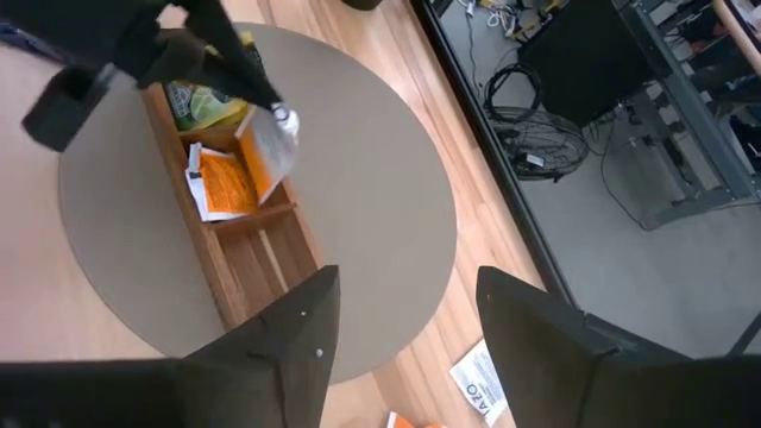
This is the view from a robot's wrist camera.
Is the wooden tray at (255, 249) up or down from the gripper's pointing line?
down

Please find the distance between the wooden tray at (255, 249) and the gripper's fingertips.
24.6 cm

